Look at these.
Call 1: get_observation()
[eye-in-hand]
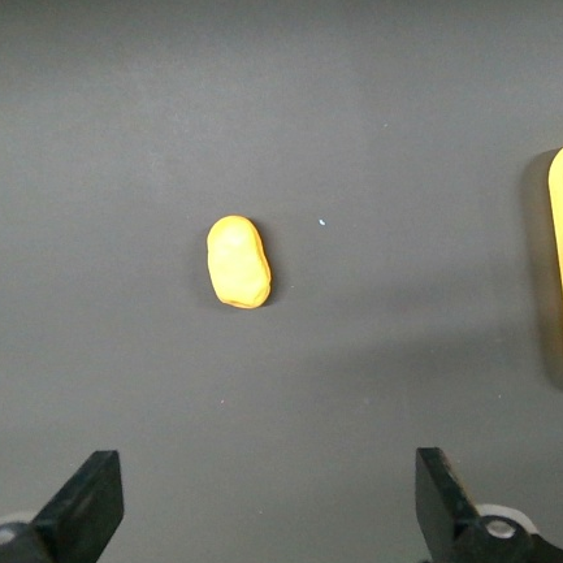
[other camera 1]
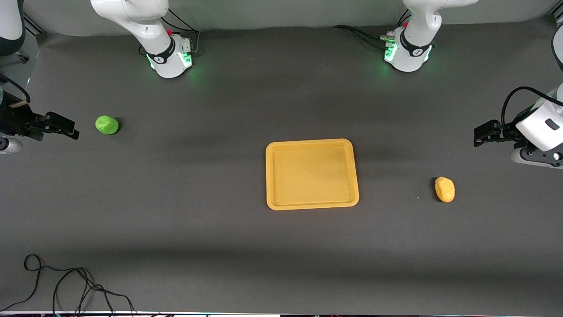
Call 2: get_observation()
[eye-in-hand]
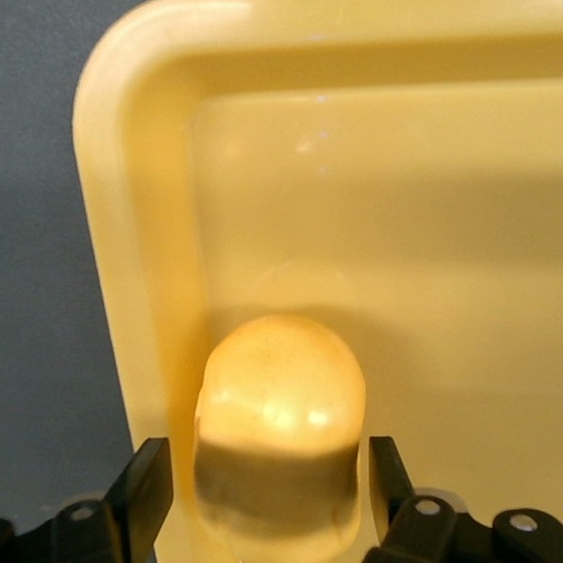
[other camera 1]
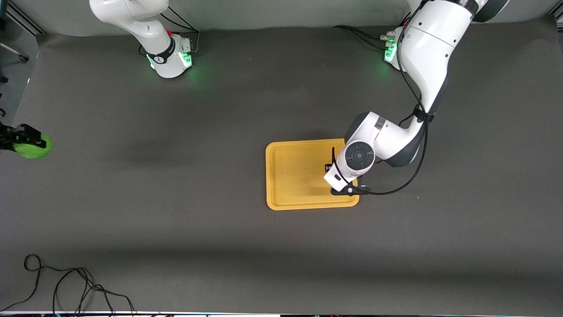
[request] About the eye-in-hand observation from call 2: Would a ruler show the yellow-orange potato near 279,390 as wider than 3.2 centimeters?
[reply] yes
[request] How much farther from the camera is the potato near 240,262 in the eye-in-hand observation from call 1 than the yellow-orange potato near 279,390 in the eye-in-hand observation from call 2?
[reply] 34.1 centimeters
